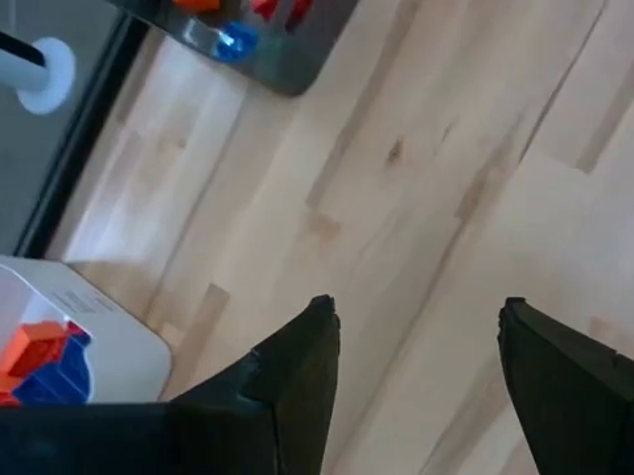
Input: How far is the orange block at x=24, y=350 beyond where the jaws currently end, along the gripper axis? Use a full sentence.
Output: The approach-axis offset between the TCP and the orange block at x=24, y=350 is 13.6 centimetres.
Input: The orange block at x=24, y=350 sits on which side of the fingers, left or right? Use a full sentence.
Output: With respect to the fingers, the orange block at x=24, y=350 is located on the left.
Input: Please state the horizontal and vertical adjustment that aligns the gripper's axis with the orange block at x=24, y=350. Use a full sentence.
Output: In the gripper's own frame, pointing the fingers straight at the orange block at x=24, y=350 calls for a shift of 24.1 centimetres left and 10.4 centimetres down.
